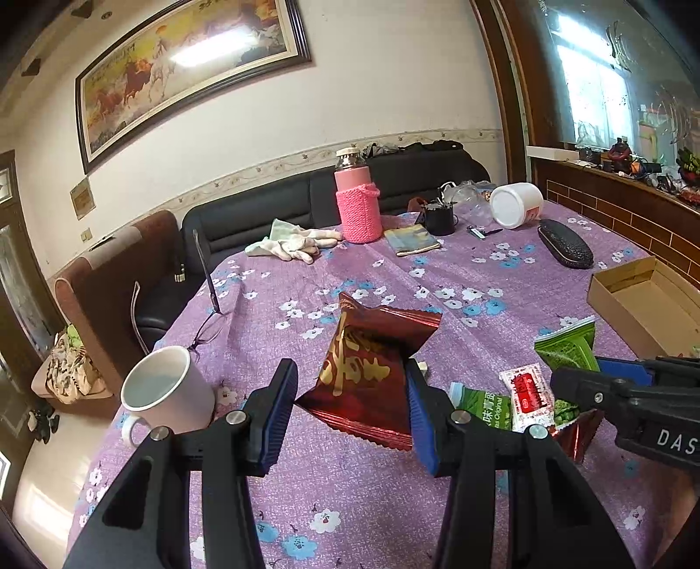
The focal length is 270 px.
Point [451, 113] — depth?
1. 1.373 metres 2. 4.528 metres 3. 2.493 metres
1.

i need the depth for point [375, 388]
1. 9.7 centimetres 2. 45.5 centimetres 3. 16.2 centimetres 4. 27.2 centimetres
1.

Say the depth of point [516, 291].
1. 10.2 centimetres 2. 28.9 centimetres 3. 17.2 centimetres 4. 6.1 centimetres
2.

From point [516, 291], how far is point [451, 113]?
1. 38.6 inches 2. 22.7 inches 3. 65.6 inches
3.

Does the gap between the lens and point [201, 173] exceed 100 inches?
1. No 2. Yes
1.

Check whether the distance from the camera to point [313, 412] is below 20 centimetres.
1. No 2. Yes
2.

